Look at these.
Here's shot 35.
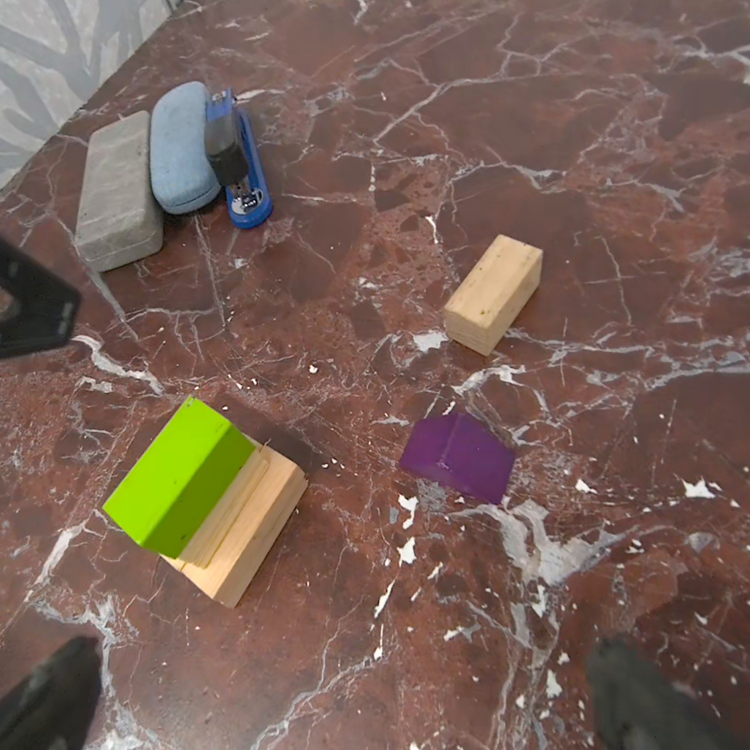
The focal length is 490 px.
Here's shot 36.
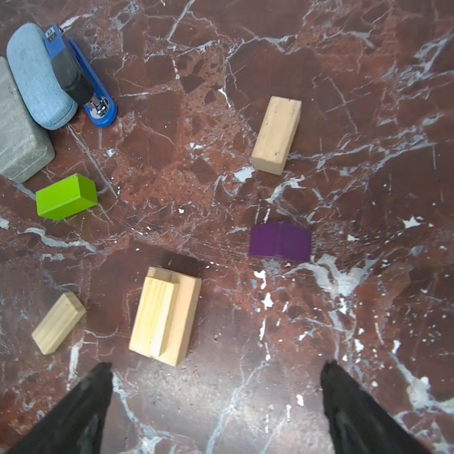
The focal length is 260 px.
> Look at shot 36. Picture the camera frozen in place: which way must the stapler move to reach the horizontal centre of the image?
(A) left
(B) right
(B) right
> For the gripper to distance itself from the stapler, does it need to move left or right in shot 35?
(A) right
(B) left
(A) right
